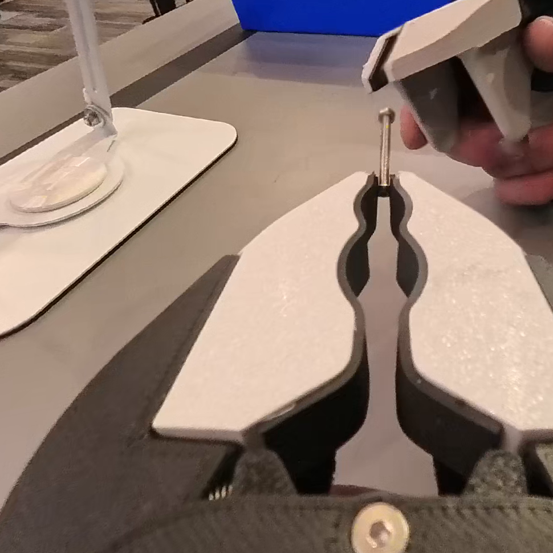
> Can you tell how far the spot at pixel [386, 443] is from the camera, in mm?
189
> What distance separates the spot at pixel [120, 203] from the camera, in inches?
13.6
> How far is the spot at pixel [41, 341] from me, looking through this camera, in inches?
10.9
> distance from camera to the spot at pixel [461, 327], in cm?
7.5
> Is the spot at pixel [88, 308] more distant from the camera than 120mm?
Yes
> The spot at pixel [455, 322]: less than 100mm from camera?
Yes
